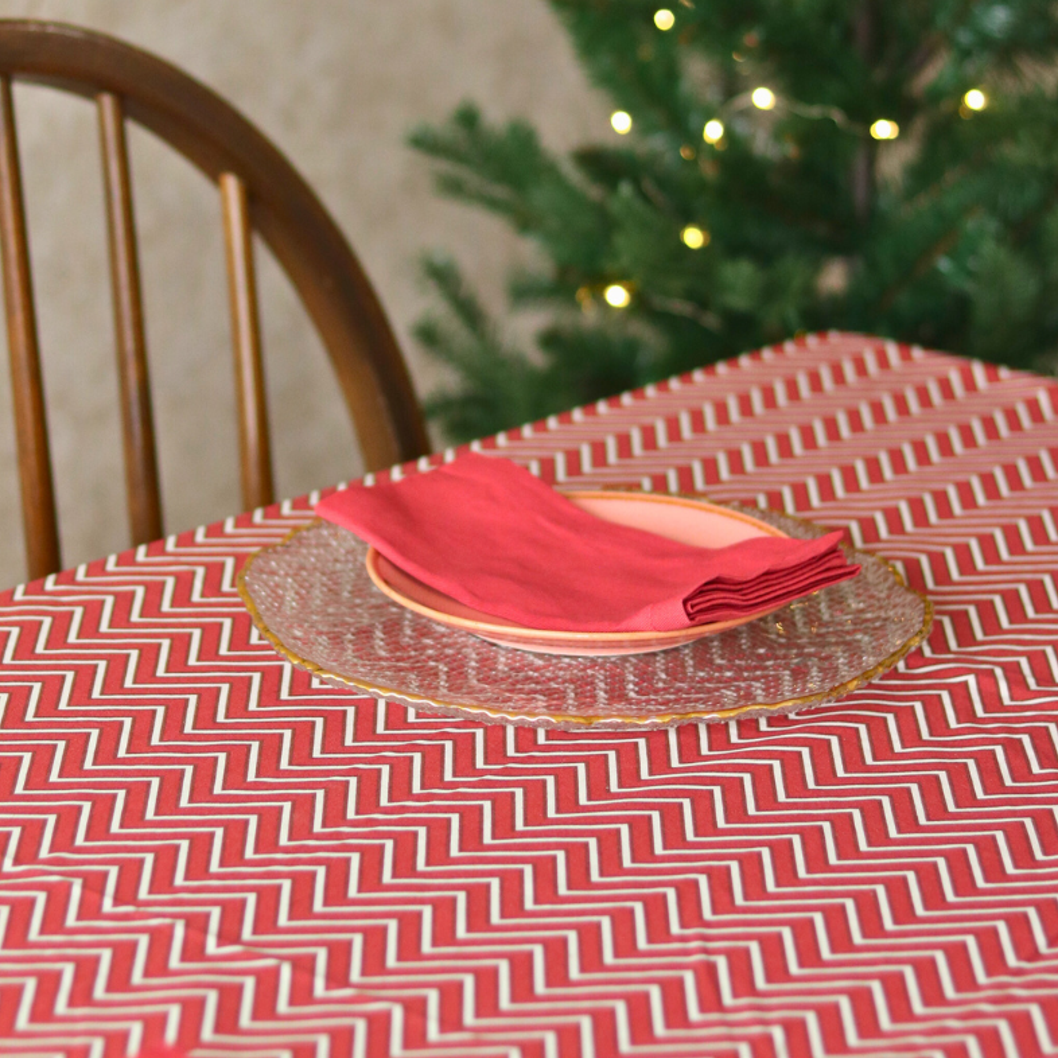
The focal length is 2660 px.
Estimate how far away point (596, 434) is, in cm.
150.7
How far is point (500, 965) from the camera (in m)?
1.039
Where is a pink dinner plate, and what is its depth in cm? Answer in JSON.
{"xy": [615, 512], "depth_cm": 135.8}
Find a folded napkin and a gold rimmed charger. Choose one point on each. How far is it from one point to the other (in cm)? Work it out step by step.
Folded napkin: at (568, 553), depth ≈ 129.8 cm
Gold rimmed charger: at (578, 692), depth ≈ 120.7 cm
Difference in the image plane ≈ 6.7 cm
Depth difference = 129.8 - 120.7 = 9.1 cm
Straight-line distance = √(difference in the image plane² + depth difference²) = √(6.7² + 9.1²) = 11.3 cm
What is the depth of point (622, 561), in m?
1.294
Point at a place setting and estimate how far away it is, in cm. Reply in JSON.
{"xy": [574, 602], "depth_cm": 125.4}
